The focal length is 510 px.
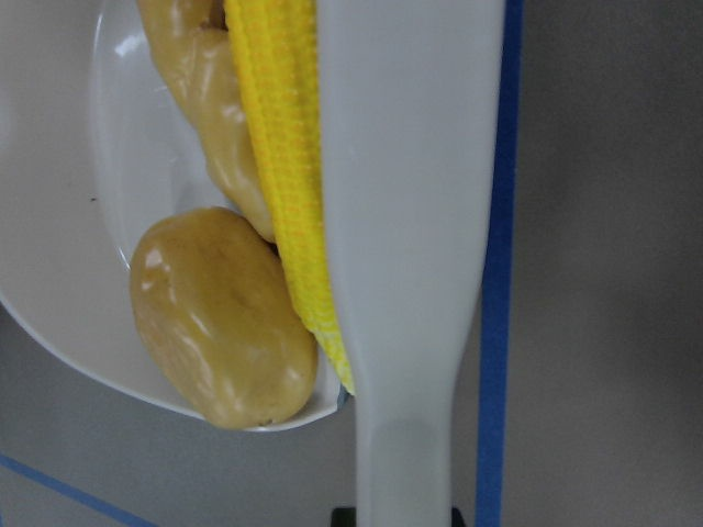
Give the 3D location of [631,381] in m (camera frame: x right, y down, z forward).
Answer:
(0.092, 0.039, 0.167)

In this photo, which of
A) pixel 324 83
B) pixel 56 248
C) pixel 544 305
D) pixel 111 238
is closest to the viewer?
pixel 324 83

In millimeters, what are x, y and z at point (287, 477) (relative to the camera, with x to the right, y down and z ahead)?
(-32, 106, 249)

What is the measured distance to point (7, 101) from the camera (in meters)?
0.230

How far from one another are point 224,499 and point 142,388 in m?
0.095

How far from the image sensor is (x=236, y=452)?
26.3 centimetres

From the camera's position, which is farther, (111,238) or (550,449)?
(111,238)

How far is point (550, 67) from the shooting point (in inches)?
6.27

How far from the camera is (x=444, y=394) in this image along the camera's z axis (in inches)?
4.13

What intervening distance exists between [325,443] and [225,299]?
9.6cm

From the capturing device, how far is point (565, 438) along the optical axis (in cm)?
18.1

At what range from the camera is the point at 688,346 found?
0.515ft

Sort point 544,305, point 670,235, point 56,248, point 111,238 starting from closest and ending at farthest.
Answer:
point 670,235 → point 544,305 → point 56,248 → point 111,238

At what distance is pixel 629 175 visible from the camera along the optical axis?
15.5 centimetres

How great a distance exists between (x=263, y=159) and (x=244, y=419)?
97mm

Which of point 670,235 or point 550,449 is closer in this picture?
point 670,235

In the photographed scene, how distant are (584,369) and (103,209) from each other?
23.7cm

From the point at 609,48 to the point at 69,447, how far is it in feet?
1.234

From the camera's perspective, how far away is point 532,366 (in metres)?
0.181

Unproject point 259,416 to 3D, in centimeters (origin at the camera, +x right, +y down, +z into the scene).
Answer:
(-3.5, 5.8, 19.0)

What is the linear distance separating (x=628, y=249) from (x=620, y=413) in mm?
56

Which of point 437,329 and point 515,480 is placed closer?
point 437,329

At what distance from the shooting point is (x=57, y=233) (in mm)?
246
